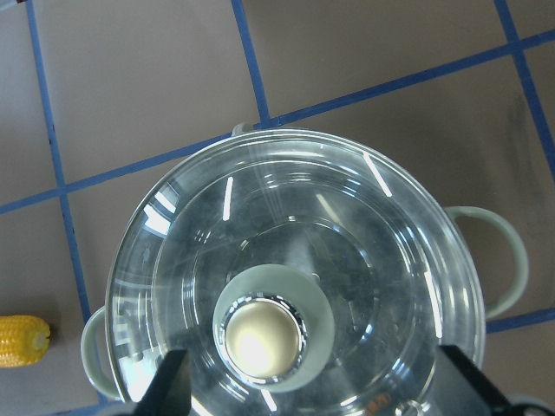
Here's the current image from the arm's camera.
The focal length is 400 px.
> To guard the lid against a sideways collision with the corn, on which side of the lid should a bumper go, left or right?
left
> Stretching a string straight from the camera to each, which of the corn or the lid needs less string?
the lid
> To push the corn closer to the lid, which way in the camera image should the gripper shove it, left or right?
right
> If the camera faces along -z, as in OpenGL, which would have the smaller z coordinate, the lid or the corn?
the corn
